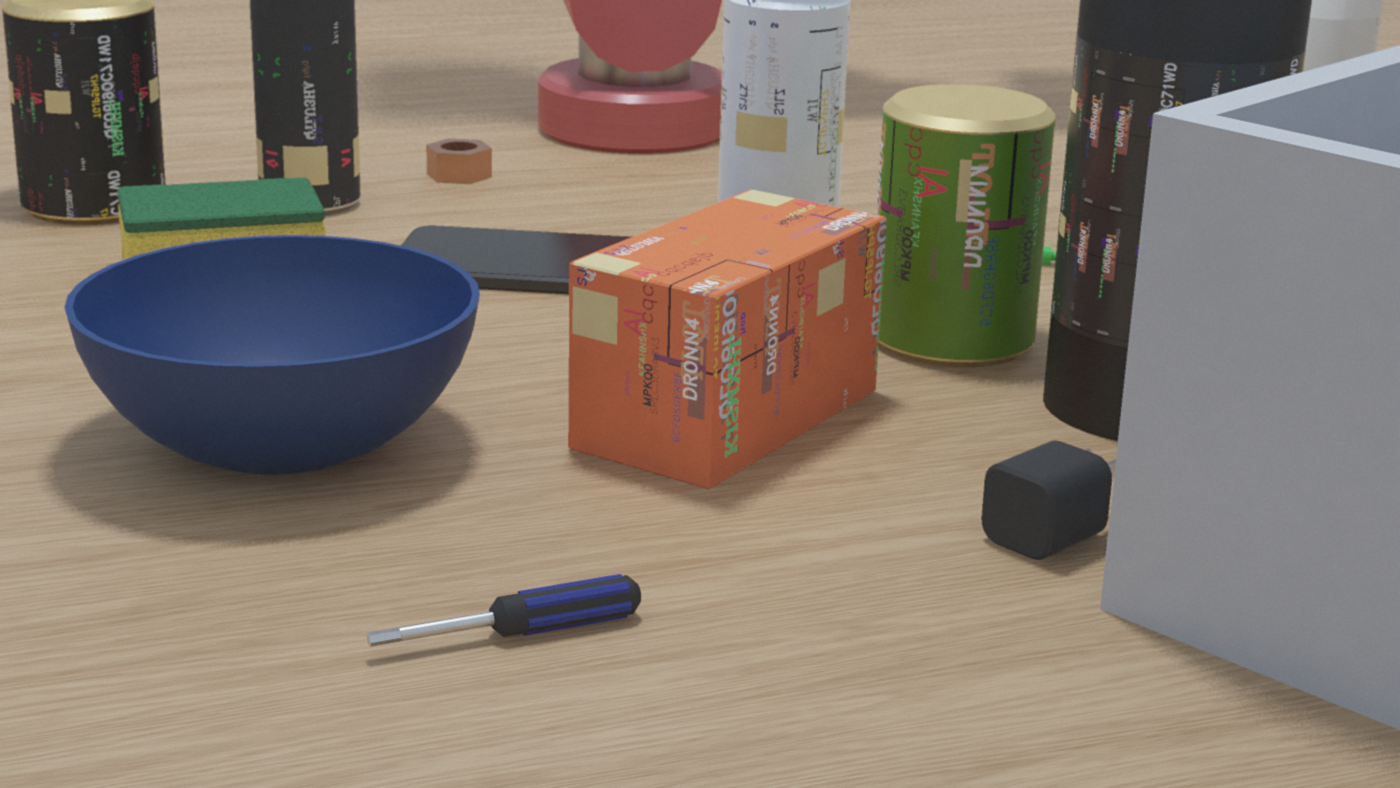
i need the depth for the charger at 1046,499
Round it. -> 74 centimetres.
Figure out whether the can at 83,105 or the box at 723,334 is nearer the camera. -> The box.
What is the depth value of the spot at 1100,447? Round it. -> 85 centimetres.
